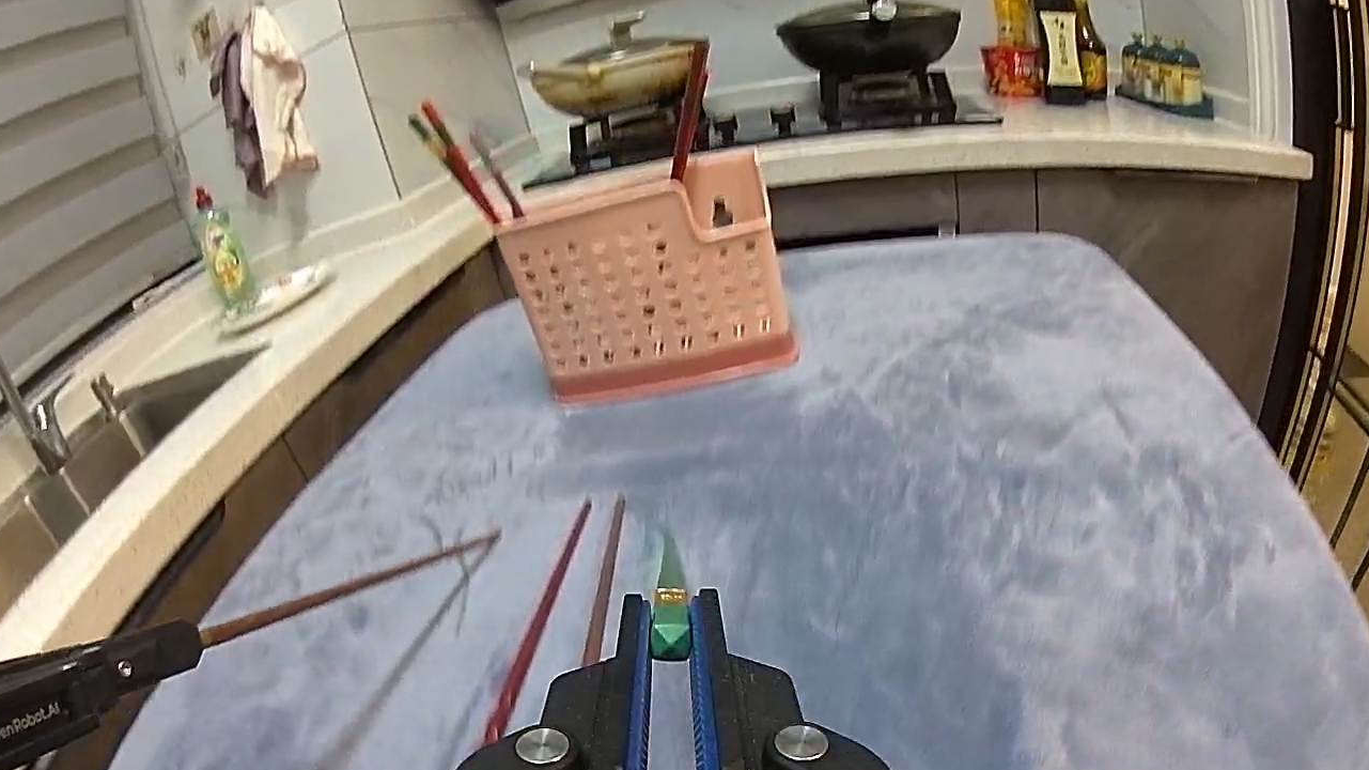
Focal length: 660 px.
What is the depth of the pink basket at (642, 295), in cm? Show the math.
Actual size ~ 17.8 cm
Edges: (527, 312), (775, 252)
Apparent size = sqrt((775 - 527)**2 + (312 - 252)**2) = 255 px
Distance from the camera = focal length * actual size / apparent size = 660 * 17.8 / 255 = 46.1 cm
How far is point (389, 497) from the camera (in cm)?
44.9
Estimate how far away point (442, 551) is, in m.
0.384
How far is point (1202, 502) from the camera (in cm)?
25.5
